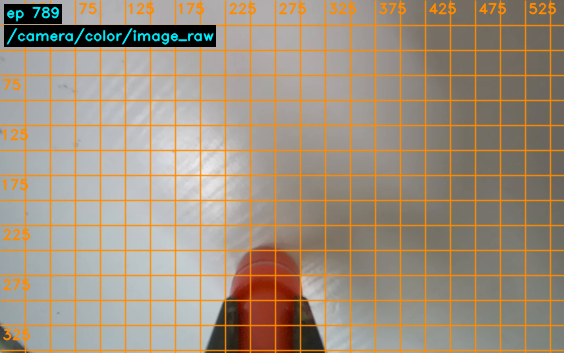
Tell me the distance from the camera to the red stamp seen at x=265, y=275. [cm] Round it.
Close to 10 centimetres.
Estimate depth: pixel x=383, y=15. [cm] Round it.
9 centimetres from the camera.
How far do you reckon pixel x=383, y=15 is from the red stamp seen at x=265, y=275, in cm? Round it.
Just about 9 centimetres.
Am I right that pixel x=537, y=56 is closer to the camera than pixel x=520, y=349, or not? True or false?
True.
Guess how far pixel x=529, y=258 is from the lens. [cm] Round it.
Depth: 11 centimetres.
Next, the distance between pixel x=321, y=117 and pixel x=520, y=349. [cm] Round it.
My estimate is 12 centimetres.
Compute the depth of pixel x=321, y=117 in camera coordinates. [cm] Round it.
It's 10 centimetres away.
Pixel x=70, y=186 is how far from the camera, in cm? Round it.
Close to 11 centimetres.
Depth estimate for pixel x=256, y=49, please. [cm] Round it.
Pixel x=256, y=49 sits about 9 centimetres away.
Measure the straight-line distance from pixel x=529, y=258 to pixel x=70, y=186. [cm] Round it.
17 centimetres or so.
